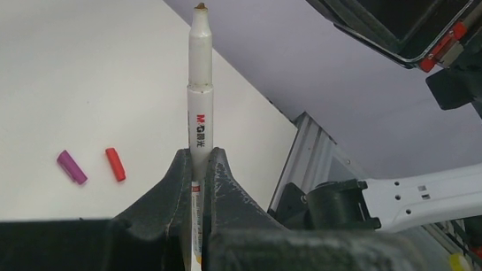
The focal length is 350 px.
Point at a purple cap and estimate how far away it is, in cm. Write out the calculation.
Position in the image: (65, 159)
Opposite edges: (60, 154), (83, 182)
Size in the image = sqrt((83 - 60)^2 + (182 - 154)^2) = 36 px
Physical size ≈ 4.0 cm
Distance from the camera = focal length * physical size / size in the image = 350 * 4.0 / 36 = 38.9 cm
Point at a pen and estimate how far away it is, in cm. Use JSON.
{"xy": [201, 89], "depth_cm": 12.6}
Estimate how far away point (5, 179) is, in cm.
34.3
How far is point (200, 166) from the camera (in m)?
0.13
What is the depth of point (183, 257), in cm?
7.1
